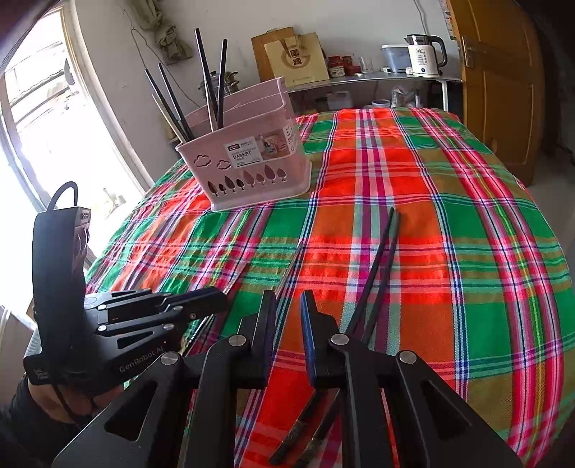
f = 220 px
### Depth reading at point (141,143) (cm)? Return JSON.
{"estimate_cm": 109.5}

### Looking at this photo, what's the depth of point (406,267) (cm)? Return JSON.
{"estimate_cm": 15.7}

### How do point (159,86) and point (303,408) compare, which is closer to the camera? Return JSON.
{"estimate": "point (303,408)"}

